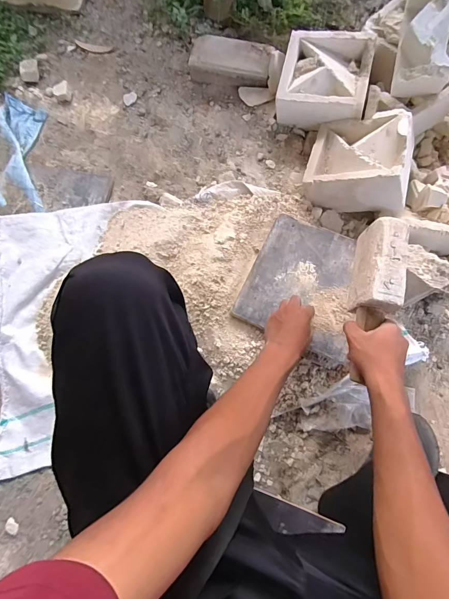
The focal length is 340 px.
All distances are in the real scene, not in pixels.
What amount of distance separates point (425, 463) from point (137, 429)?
30.5cm

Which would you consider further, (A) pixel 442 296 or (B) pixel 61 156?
(B) pixel 61 156

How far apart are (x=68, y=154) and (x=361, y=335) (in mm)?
825

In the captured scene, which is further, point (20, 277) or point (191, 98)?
point (191, 98)

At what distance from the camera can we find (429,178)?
2.399 feet

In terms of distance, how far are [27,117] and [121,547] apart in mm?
1017

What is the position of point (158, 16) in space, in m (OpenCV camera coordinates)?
(-0.191, -0.835, 0.972)

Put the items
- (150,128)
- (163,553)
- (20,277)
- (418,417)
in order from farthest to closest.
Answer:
1. (150,128)
2. (20,277)
3. (418,417)
4. (163,553)

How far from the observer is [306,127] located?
81.6 centimetres

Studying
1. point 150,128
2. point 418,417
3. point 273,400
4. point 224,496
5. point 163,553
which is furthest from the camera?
point 150,128

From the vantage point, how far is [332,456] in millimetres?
649

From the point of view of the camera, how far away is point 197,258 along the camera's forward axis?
2.274ft

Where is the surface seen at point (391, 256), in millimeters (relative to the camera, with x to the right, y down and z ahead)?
(247, -64, 478)

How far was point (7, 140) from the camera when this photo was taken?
2.863ft

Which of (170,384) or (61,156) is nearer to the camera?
(170,384)

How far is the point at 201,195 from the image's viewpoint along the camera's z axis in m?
0.78

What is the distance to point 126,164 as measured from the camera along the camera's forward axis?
84.5cm

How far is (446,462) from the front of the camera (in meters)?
0.61

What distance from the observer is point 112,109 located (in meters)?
0.90

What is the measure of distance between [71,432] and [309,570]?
0.29m

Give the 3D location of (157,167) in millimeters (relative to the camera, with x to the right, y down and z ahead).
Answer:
(-165, -330, 838)

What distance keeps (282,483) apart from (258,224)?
1.695 feet

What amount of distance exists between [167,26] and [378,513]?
122.3 cm
